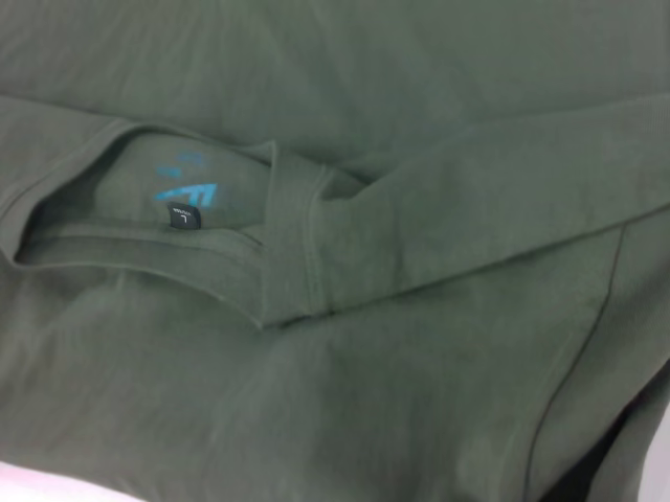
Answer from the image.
In terms of distance to the camera, between the spot at <472, 254> and the spot at <159, 155> the larger belongs to the spot at <159, 155>.
From the viewpoint of this photo, the spot at <102, 87> is 15.2 inches away.
Seen from the camera, the spot at <570, 452> lies at a depth of 8.3 inches.
